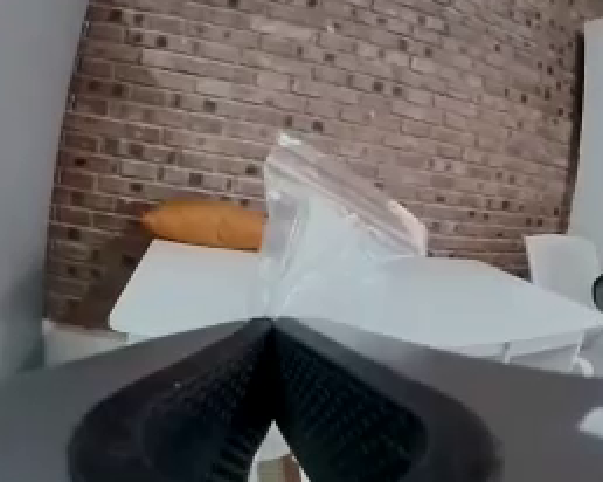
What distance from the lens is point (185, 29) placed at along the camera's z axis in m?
0.914

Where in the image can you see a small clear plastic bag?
(328, 223)

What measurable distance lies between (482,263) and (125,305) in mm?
1296

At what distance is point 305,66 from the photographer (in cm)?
105.4

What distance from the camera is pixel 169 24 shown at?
0.895m

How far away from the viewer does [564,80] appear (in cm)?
143.0

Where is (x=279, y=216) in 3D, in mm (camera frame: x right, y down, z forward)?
(-8, -9, 129)

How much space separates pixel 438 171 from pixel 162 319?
1.129 metres

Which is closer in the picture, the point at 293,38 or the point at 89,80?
the point at 89,80

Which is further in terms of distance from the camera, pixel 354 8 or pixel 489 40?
pixel 489 40

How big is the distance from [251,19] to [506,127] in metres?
1.154

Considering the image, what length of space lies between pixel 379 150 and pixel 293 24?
0.534 metres

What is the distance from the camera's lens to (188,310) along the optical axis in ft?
2.015

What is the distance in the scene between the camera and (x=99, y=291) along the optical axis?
1068mm

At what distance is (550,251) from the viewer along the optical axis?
125.0 centimetres

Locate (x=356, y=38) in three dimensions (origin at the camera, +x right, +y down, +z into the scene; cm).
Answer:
(20.2, -68.9, 107.7)

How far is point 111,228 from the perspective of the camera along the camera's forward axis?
1.023 m

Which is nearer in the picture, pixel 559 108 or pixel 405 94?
pixel 405 94
